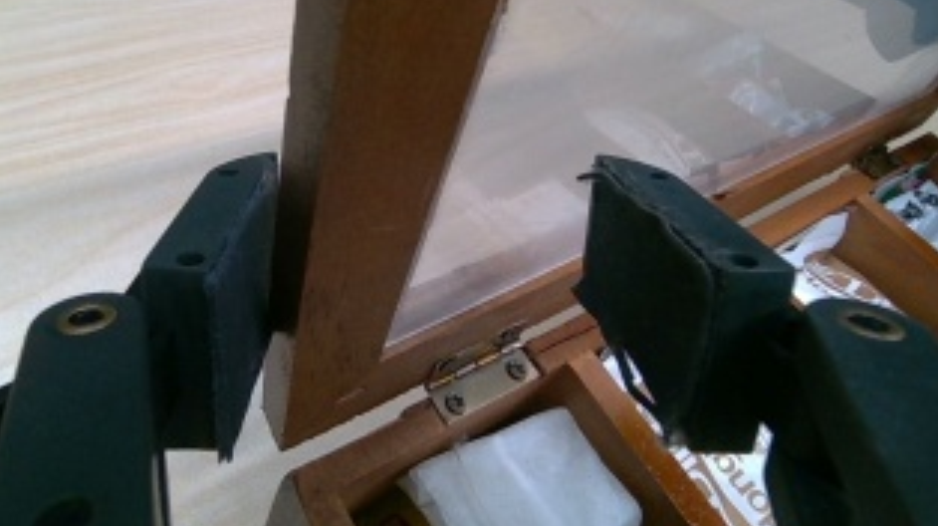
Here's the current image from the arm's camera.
Input: How wide does the hinge at (491, 369) measure? No need to be exact.
Output: 11mm
Input: Find the distance between the hinge at (491, 369) and the camera. No need to be exact.
Output: 132mm
